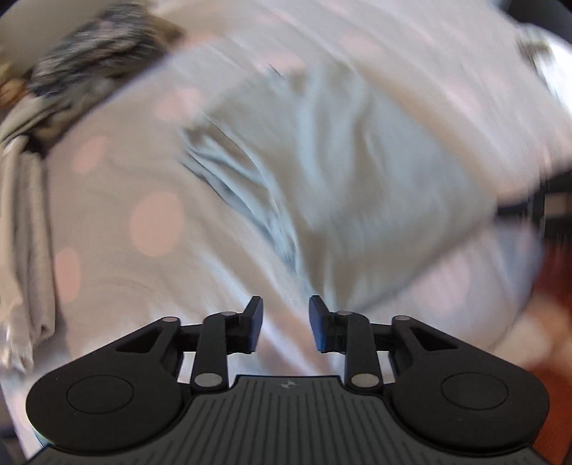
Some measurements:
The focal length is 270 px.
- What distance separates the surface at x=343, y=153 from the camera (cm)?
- 24.6 centimeters
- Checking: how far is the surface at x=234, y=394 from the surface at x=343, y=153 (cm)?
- 23.5 centimeters
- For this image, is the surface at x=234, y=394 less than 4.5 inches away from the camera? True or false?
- true
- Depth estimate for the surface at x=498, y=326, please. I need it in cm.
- 21.1 centimeters
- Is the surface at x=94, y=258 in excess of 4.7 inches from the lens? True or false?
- true
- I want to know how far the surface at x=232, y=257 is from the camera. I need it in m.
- 0.238 meters
